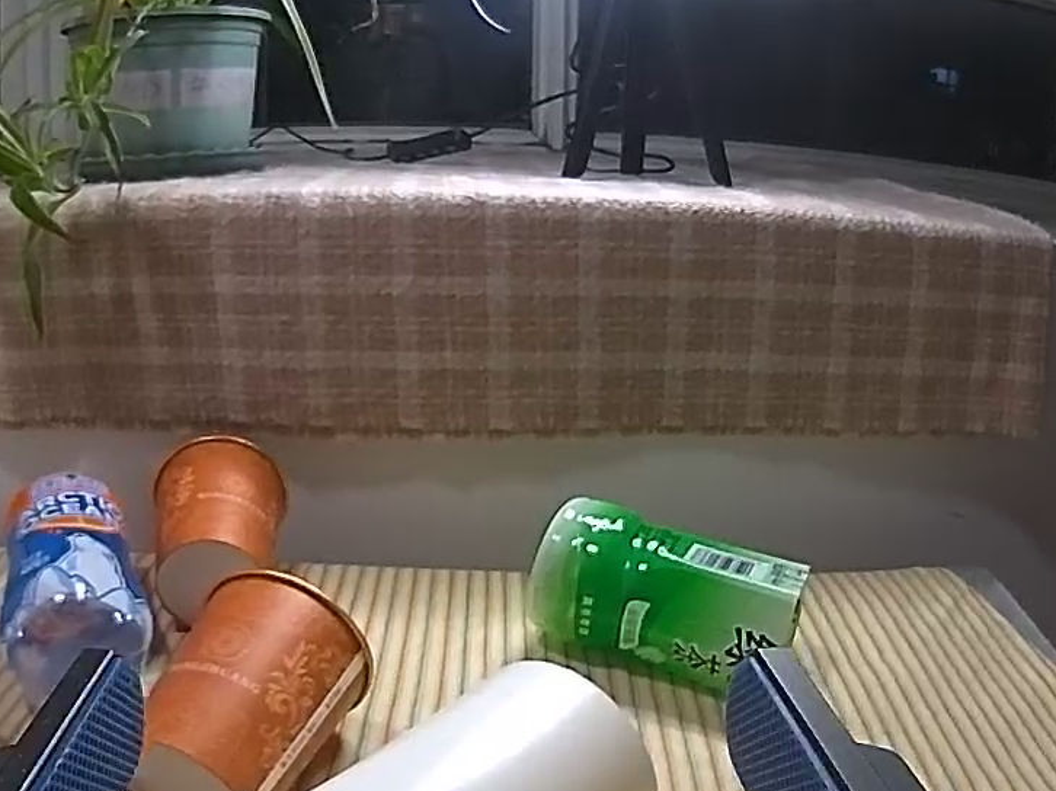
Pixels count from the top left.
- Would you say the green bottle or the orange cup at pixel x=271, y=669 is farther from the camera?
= green bottle
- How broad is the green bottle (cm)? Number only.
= 6.0
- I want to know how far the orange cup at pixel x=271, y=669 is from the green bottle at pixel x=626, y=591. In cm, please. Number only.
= 15.4
